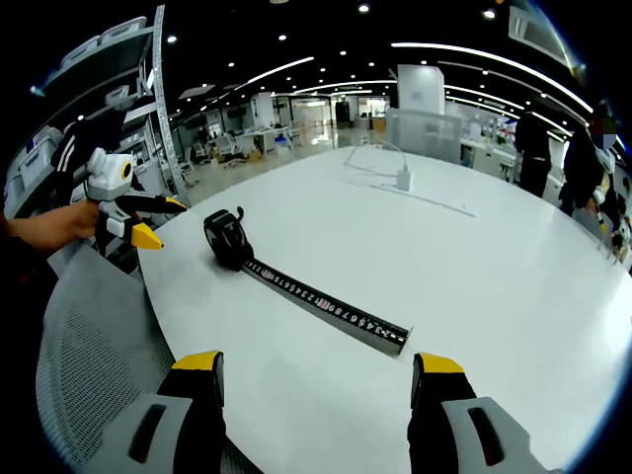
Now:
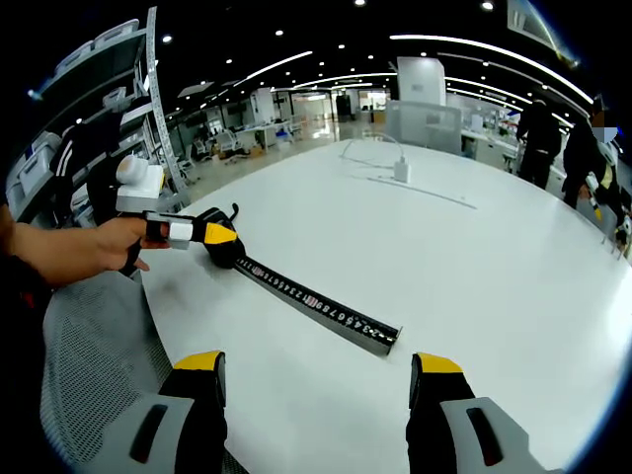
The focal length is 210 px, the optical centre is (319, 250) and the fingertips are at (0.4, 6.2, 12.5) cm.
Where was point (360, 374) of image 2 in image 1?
[373, 373]
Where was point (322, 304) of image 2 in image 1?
[334, 307]
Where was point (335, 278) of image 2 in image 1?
[341, 281]
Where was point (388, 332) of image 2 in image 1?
[400, 333]
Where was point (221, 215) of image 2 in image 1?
[231, 218]
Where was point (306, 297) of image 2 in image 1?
[318, 300]
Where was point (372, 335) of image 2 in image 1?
[384, 335]
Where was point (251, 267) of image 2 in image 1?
[260, 270]
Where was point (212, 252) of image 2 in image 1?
[219, 254]
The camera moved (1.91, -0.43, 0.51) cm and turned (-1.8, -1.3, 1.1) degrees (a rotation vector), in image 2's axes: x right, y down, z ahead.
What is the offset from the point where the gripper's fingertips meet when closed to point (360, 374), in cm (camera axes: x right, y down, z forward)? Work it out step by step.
In image 1: (373, 373)
Lens distortion: too large to triangulate
Depth by eye ≈ 16.9 cm
Right of the camera ≈ 3.9 cm
Down from the camera ≈ 11.7 cm
From the fingertips = (right, down, depth) − fingertips = (3.9, 11.7, 16.9) − (0.4, 6.2, 12.5) = (3.5, 5.5, 4.4) cm
Would the fingertips close on that exact spot? no
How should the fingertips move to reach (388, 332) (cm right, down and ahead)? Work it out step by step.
In image 1: (400, 333)
Lens distortion: too large to triangulate
Depth by eye ≈ 18.5 cm
Right of the camera ≈ 6.8 cm
Down from the camera ≈ 8.0 cm
From the fingertips = (right, down, depth) − fingertips = (6.8, 8.0, 18.5) − (0.4, 6.2, 12.5) = (6.4, 1.8, 6.0) cm
Would the fingertips close on that exact spot? no
